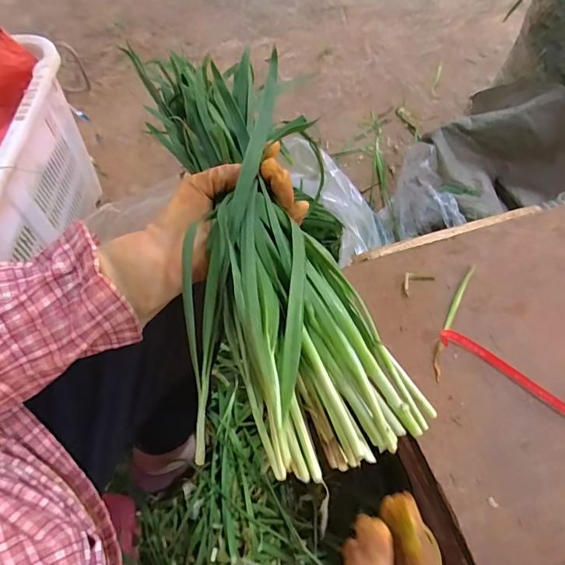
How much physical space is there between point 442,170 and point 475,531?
27.28 inches

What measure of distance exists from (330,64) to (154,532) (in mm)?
1281

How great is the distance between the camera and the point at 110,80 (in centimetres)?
130.0

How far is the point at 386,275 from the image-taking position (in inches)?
19.63

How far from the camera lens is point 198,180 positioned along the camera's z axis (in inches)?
14.47

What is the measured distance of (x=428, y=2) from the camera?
1.515 meters

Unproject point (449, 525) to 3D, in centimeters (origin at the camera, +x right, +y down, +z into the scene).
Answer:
(18.2, 26.5, 47.7)

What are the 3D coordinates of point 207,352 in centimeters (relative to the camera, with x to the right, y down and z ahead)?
(-5.8, 5.3, 33.5)

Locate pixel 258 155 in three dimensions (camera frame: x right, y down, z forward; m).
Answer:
(-0.020, -0.105, 0.359)

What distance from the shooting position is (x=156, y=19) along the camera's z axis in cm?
135.0

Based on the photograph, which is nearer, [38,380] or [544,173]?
[38,380]

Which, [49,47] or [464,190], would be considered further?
[464,190]

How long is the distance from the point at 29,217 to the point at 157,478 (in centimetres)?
46.8

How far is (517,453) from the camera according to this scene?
391 millimetres

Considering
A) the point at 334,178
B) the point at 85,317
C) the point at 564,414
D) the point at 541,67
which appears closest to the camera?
the point at 85,317

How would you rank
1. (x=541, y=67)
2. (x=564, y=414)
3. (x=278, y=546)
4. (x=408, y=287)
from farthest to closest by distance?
(x=541, y=67) → (x=278, y=546) → (x=408, y=287) → (x=564, y=414)

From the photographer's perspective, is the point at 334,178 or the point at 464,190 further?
the point at 464,190

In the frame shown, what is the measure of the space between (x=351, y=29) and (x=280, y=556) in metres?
1.498

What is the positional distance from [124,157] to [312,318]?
3.225 ft

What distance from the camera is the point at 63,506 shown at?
1.071 ft

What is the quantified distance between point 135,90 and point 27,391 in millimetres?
1101

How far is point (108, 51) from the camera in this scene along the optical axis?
131.6cm

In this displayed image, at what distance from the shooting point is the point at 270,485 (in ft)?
2.033
